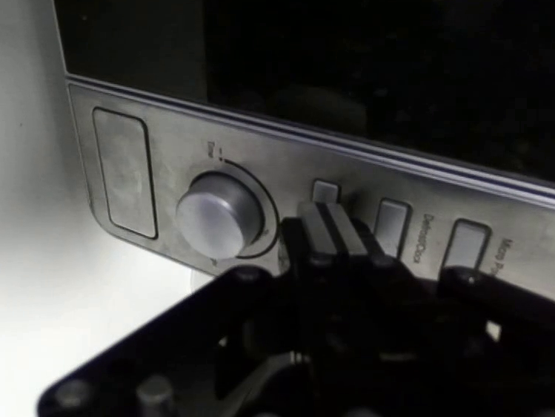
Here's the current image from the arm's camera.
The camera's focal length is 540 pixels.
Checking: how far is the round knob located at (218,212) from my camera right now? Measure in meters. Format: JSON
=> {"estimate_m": 0.184}
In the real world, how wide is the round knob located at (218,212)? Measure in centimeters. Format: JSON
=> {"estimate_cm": 2.8}
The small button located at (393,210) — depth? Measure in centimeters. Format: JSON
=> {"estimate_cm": 15.7}
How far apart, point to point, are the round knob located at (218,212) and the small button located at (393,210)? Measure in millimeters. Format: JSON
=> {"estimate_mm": 58}
